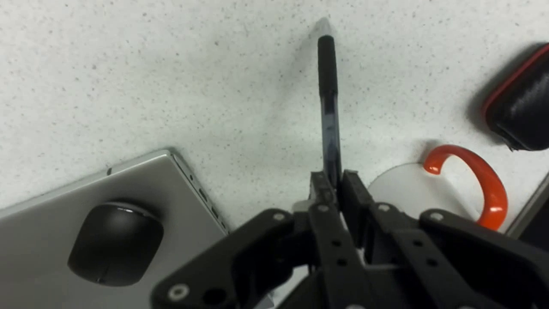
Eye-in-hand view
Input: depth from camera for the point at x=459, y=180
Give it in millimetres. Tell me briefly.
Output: 305 millimeters.
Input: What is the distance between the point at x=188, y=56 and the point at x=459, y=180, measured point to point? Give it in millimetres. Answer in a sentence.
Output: I get 270 millimeters.
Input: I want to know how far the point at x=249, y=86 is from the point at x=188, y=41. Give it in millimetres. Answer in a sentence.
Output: It's about 53 millimeters.
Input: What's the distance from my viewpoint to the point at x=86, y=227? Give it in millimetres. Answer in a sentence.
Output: Its depth is about 250 millimeters.
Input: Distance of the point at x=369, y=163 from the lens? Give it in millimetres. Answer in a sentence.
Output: I'd estimate 287 millimeters.
